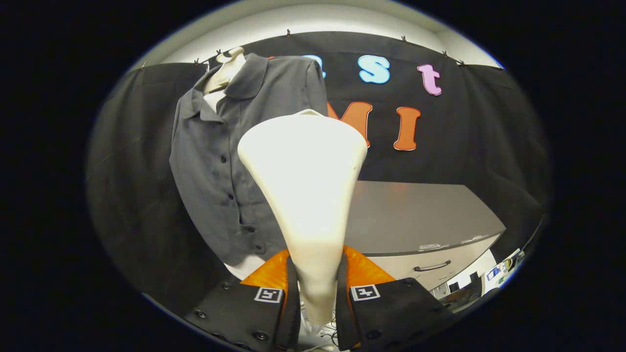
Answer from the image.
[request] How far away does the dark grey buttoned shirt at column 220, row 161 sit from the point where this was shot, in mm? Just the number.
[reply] 299
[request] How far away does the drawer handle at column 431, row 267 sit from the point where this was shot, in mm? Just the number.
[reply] 273
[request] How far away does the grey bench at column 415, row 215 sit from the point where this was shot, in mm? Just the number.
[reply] 366
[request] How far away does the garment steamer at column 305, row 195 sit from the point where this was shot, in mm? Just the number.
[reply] 112
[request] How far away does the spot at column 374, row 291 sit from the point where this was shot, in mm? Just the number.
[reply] 61
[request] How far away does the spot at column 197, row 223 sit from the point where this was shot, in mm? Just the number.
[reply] 354
